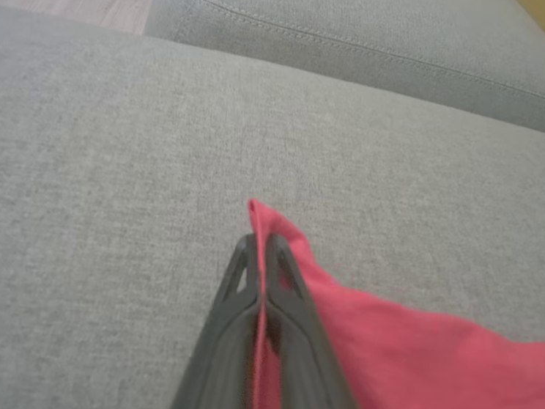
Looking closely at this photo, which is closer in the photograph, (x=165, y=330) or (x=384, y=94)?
(x=165, y=330)

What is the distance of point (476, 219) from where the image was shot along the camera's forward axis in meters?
0.173

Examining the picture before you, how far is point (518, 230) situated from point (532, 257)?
16 mm

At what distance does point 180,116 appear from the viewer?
16.8cm

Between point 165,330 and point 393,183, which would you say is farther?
point 393,183

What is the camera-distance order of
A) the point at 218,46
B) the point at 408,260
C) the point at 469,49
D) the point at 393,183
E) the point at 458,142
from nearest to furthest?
the point at 408,260
the point at 393,183
the point at 458,142
the point at 218,46
the point at 469,49

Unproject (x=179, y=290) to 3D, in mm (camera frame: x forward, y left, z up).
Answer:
(114, 30, -28)

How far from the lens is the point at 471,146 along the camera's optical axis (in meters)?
0.223

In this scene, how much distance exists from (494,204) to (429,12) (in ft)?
1.028

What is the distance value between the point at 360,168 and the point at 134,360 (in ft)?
0.425

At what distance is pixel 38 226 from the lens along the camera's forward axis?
0.379ft

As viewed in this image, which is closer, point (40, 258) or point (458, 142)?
point (40, 258)

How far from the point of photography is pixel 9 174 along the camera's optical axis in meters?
0.125

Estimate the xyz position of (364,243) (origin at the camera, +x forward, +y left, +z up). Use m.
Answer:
(0.145, -0.037, -0.016)

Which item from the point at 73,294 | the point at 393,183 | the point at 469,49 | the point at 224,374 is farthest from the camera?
the point at 469,49

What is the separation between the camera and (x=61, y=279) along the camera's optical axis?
0.107m

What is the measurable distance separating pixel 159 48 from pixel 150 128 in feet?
0.244

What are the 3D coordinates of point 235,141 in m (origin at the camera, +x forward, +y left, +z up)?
(0.166, 0.017, 0.029)

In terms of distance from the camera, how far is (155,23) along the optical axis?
1.224 ft

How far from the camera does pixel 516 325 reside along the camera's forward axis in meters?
0.139

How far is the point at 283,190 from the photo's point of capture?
0.153m

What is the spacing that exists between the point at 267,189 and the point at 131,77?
9.5 centimetres

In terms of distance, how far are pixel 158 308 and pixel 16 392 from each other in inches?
1.63
